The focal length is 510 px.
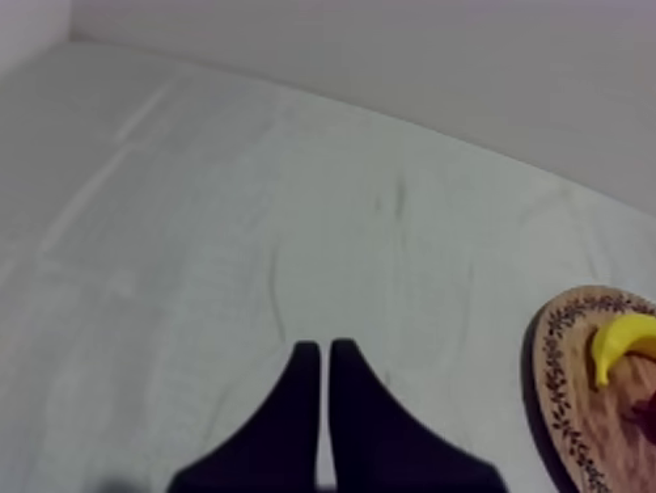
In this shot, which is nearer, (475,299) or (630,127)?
(475,299)

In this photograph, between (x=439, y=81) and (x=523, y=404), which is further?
(x=439, y=81)

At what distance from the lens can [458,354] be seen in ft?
1.251

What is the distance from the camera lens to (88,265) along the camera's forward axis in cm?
35.5

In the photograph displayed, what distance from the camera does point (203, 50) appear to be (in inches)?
25.16

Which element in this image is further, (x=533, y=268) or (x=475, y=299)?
(x=533, y=268)

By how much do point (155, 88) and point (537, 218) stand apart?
1.595ft

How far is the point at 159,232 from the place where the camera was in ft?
1.308

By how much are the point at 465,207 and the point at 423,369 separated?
23.6 centimetres

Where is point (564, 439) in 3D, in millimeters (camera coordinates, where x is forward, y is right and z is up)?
(324, 175, -141)

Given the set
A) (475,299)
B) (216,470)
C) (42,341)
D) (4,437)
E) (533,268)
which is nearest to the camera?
(216,470)

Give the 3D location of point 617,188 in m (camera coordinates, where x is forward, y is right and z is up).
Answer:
(0.680, 0.443, 0.090)

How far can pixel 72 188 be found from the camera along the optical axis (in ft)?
1.339

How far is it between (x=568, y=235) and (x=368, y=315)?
0.320m

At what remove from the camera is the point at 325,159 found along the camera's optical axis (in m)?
0.535

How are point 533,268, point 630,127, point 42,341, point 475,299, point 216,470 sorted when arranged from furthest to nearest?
point 630,127 → point 533,268 → point 475,299 → point 42,341 → point 216,470

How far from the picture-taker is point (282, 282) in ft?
1.288

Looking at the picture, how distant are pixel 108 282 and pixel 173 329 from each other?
66mm

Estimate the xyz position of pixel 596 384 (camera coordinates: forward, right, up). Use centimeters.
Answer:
(37.2, 22.6, -11.6)

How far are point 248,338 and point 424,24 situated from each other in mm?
461

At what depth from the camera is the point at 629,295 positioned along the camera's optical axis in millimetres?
489

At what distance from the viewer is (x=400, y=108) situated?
65.9cm

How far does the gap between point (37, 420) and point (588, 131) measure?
0.722 meters
